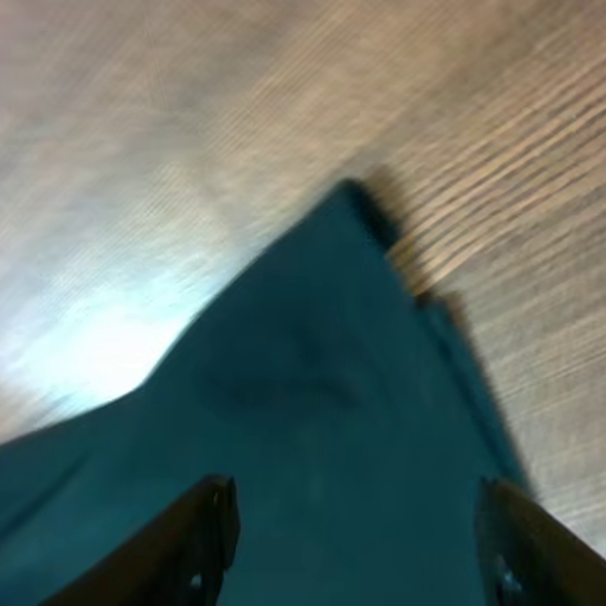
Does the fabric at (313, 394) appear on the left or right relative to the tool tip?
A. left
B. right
A. left
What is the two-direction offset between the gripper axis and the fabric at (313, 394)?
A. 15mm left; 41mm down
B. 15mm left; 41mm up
A. 15mm left; 41mm down
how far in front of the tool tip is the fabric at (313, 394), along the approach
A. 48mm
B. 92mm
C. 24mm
B. 92mm
